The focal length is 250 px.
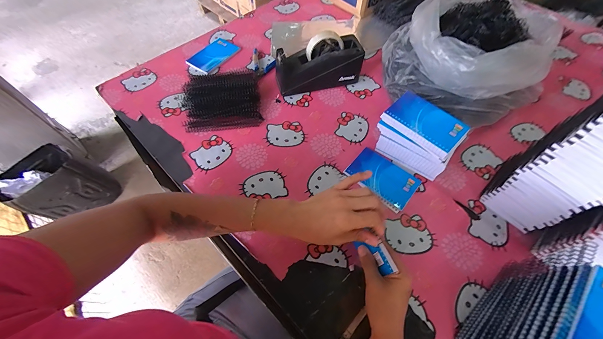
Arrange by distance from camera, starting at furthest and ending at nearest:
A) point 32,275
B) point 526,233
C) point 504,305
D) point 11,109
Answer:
point 11,109
point 526,233
point 504,305
point 32,275

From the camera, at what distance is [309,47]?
0.582 metres

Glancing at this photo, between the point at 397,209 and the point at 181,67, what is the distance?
2.113ft

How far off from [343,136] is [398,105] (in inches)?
5.34

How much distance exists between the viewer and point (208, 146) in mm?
551

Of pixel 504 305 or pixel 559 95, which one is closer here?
pixel 504 305

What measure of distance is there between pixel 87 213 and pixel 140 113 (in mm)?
359

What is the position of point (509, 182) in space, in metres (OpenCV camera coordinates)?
(0.344, 0.021, 0.421)

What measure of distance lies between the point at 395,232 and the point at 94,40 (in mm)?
2766

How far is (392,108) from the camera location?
48.3 cm

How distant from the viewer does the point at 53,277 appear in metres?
0.214

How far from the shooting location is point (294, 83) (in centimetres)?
60.8

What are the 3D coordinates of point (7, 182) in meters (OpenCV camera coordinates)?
(-1.257, 0.057, 1.087)

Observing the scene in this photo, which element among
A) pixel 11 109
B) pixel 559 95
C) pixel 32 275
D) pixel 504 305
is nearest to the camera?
pixel 32 275

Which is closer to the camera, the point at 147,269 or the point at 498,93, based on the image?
the point at 498,93

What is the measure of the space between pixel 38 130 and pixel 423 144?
66.52 inches

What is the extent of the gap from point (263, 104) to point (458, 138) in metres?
0.418

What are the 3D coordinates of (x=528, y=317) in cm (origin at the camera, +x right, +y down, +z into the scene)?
(26.1, 17.1, 29.3)

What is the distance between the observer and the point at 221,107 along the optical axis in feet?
1.865

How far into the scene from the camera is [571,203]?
14.24 inches

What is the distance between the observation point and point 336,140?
566 millimetres

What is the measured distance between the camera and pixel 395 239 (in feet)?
1.484

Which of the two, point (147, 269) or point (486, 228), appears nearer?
point (486, 228)
